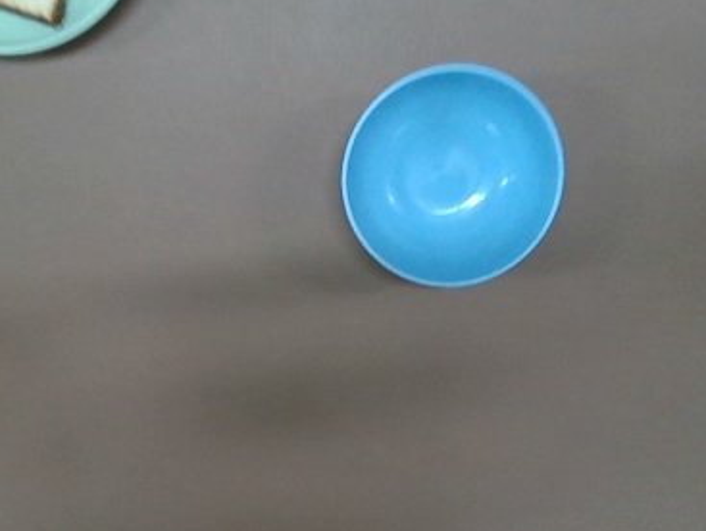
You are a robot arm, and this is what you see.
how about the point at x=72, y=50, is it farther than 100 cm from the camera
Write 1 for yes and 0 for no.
0
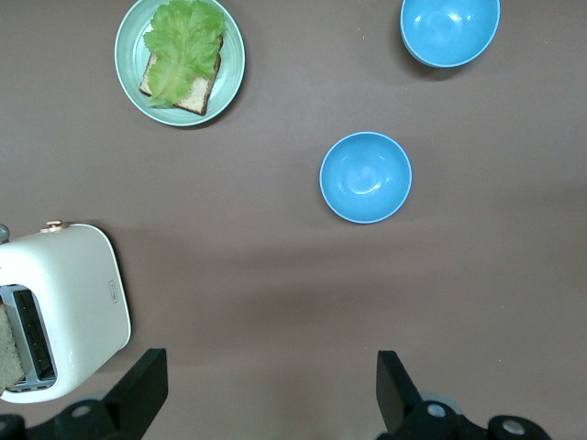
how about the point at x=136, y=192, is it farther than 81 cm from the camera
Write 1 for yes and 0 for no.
0
